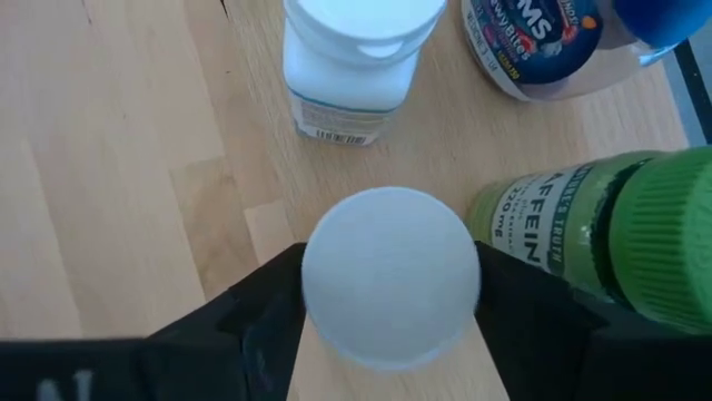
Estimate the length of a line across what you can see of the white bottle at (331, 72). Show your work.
Real span ≈ 3.6 cm
Edge pixels: (283, 72), (415, 72)
Apparent span = 415 - 283 = 132 px
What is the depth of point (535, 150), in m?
0.165
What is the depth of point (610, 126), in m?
0.170
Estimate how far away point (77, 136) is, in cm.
25.7
